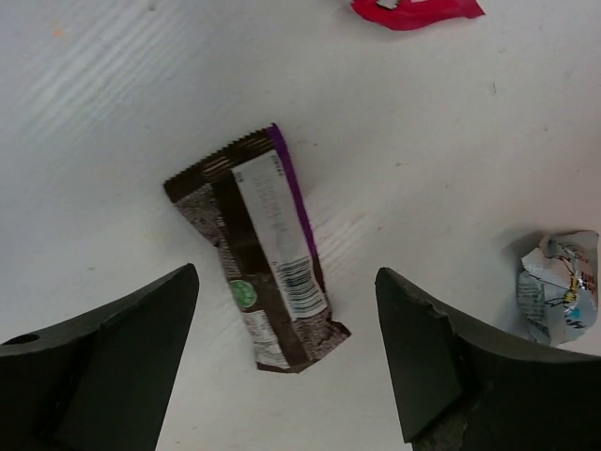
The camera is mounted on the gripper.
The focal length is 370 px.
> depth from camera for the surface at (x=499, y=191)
22.1 centimeters
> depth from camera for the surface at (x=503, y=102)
20.4 centimeters
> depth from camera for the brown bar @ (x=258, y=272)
18.0 centimeters
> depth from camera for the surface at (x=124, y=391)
8.7 centimeters
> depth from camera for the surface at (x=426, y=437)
8.8 centimeters
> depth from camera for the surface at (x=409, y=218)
21.4 centimeters
